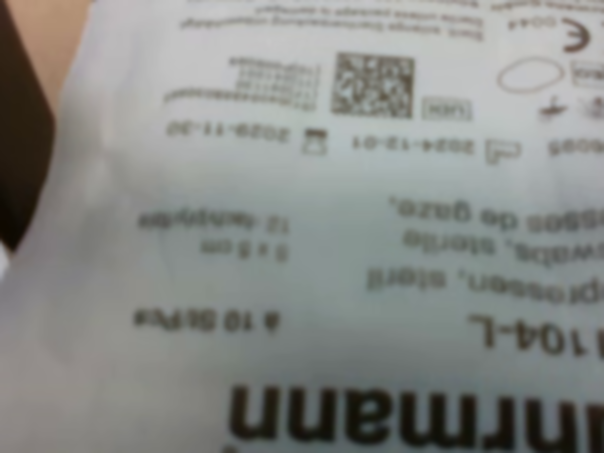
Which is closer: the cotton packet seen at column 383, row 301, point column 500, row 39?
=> the cotton packet seen at column 383, row 301
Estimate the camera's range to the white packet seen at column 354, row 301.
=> 7.5 cm
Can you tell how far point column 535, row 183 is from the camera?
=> 8.3 cm
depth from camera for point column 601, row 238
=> 7.8 cm
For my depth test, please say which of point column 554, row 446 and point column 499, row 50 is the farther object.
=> point column 499, row 50
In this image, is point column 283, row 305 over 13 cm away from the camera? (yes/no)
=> no
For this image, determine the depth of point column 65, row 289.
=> 7.9 cm
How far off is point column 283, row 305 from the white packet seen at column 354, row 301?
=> 0.6 cm
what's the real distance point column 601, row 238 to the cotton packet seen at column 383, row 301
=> 2.0 cm
